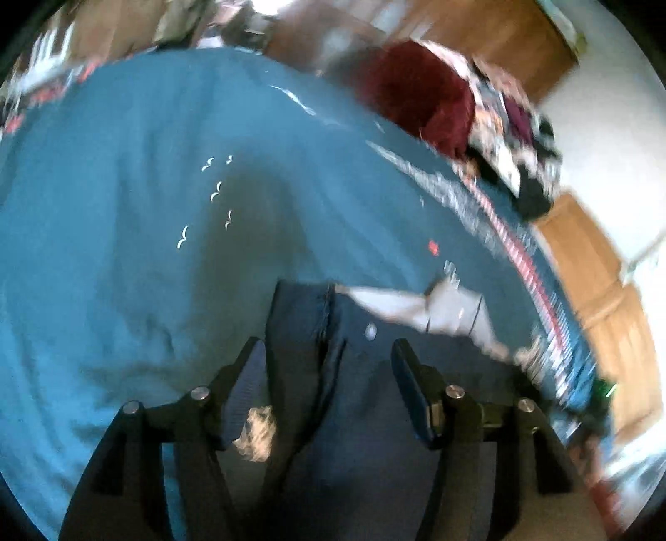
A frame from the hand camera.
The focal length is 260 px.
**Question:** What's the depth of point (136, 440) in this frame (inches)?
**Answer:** It's about 1.8 in away.

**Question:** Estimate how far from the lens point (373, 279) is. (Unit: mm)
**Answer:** Maybe 272 mm.

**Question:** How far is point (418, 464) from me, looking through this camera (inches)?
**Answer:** Close to 6.9 in.

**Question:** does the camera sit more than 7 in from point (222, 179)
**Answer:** Yes

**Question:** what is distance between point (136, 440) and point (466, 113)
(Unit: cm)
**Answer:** It comes to 153.4 cm.

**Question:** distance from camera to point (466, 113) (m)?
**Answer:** Maybe 1.001 m.

